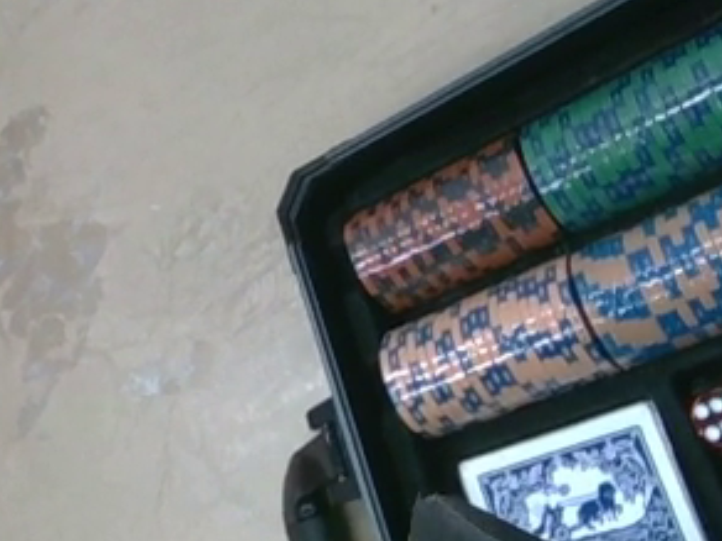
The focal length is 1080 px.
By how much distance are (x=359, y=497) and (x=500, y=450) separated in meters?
0.05

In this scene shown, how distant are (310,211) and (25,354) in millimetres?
212

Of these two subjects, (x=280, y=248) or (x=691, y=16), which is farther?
(x=280, y=248)

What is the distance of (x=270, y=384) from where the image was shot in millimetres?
453

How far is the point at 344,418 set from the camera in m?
0.38

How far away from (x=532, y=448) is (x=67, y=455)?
0.795 ft

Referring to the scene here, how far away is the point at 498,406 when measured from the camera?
367 millimetres

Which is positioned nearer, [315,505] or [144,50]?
[315,505]

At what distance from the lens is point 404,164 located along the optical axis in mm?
393

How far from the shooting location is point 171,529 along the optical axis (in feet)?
1.54

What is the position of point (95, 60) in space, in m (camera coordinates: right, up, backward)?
(-0.136, 0.108, -0.534)

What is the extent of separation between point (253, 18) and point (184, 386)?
16.9cm

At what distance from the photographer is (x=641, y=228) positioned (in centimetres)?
34.5

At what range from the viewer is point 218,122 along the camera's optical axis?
0.49 metres

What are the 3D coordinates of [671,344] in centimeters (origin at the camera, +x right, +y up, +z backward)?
(8.8, -2.2, -34.4)

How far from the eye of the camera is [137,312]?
49.7cm

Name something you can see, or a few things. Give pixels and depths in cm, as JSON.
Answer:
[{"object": "blue deck", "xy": [607, 495], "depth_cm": 35.4}, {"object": "striped chips", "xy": [656, 275], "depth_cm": 33.4}]

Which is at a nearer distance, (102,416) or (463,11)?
(463,11)
